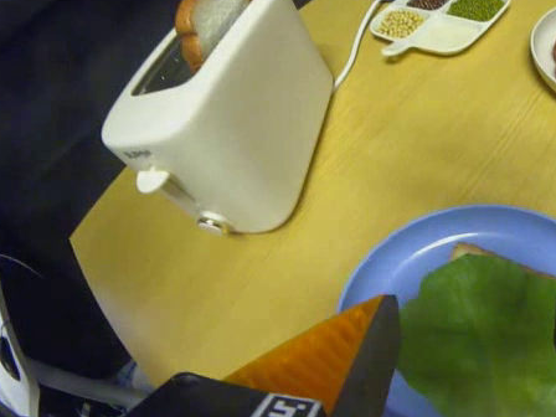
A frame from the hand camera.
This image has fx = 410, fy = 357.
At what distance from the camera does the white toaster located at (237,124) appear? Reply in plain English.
30.9 centimeters or so.
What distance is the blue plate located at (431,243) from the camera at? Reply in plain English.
Roughly 28.9 centimeters from the viewpoint.
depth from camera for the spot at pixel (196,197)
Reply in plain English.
Roughly 34.8 centimeters.
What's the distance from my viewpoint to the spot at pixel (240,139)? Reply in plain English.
Maybe 31.5 centimeters.
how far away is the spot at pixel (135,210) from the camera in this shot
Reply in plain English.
The spot at pixel (135,210) sits about 53.6 centimeters away.
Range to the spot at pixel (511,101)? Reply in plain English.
Its depth is about 33.2 centimeters.
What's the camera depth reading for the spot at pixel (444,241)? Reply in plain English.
About 28.5 centimeters from the camera.
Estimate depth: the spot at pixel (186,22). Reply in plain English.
Around 27.5 centimeters.
